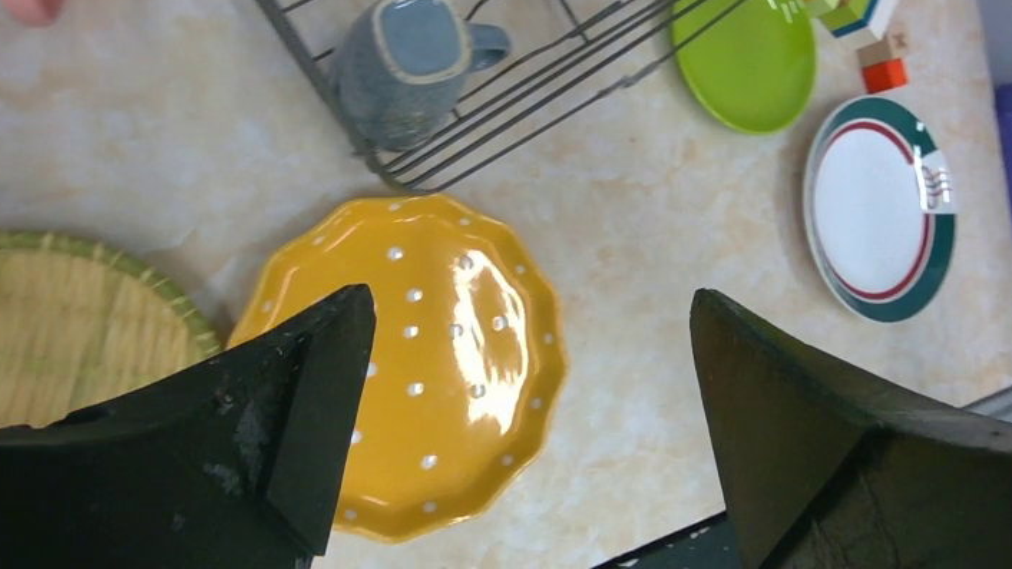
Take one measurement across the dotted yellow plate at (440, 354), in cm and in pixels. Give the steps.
True span: about 19.4 cm
Edge pixels: (331, 214), (496, 499)
Span in pixels = sqrt((496 - 331)^2 + (499 - 214)^2) = 329 px
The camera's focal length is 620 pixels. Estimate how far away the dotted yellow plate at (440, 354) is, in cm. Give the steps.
Distance from the camera = focal length * true span / span in pixels = 620 * 19.4 / 329 = 36.6 cm
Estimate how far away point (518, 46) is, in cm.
42.1
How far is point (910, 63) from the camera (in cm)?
60.5
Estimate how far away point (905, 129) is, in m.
0.567
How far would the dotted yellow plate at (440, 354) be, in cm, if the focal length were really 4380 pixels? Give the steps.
Distance from the camera = focal length * true span / span in pixels = 4380 * 19.4 / 329 = 258.3 cm
